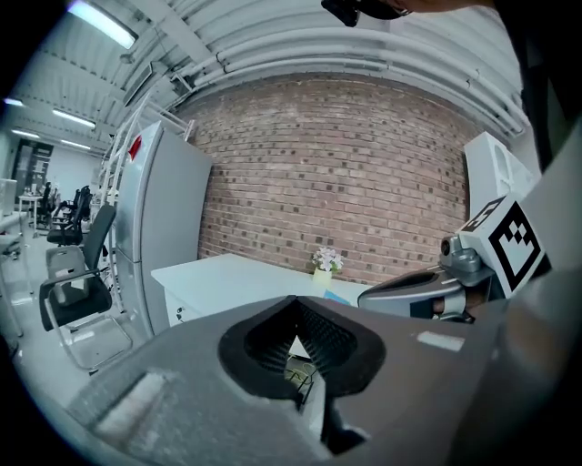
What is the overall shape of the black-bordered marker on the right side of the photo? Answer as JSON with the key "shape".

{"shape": "square"}

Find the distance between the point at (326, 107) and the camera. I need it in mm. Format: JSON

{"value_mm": 837}

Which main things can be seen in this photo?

There is a brick wall, a white counter, flowers in a pot, a tall fridge-like cabinet, chairs, ceiling lights, a black gripper and a black-and-white marker.

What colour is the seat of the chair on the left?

Black

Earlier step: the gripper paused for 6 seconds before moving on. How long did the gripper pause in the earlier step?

The gripper paused for 6 seconds.

